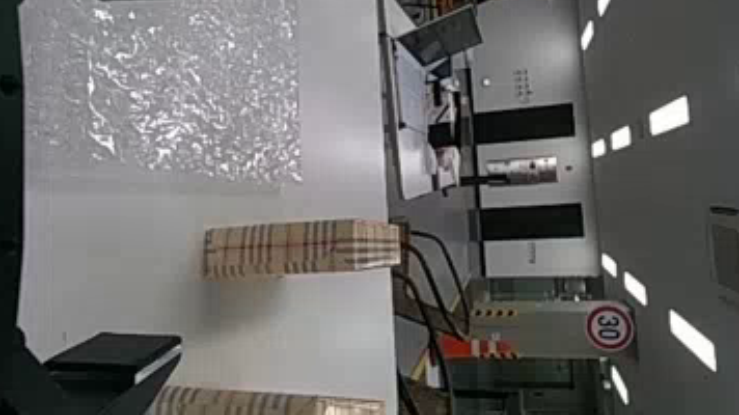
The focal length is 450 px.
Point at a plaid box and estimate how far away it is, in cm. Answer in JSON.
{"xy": [337, 243], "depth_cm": 26.3}
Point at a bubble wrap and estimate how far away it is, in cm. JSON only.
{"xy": [160, 77], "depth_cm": 26.0}
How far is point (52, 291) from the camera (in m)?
0.196
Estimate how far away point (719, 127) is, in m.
3.759
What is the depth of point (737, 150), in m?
3.501
